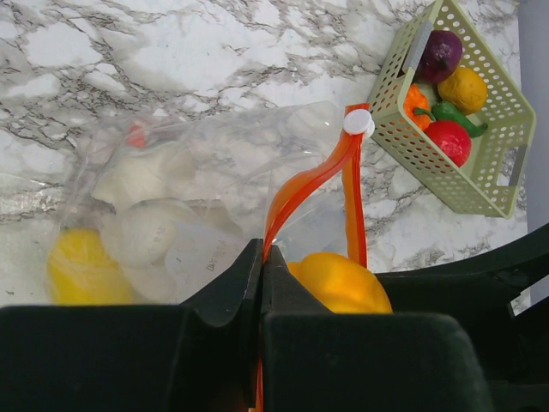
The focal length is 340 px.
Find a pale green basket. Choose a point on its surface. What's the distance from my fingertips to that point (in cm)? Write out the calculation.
Where the fingertips would meet: at (262, 252), depth ≈ 14.9 cm
Pale green basket: at (473, 188), depth ≈ 48.0 cm
Forward = object depth − fingertip depth = 48.0 − 14.9 = 33.1 cm
Right of the fingertips ≈ 29.0 cm
Down from the fingertips ≈ -5.0 cm
Straight-line distance = √(forward² + right² + down²) = √(33.1² + 29.0² + (-5.0)²) = 44.3 cm
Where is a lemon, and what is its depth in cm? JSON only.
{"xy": [464, 89], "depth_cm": 51.6}
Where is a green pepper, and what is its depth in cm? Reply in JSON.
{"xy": [443, 111], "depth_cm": 53.5}
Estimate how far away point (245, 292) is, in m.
0.088
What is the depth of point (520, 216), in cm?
70.7
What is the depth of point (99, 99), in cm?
31.4
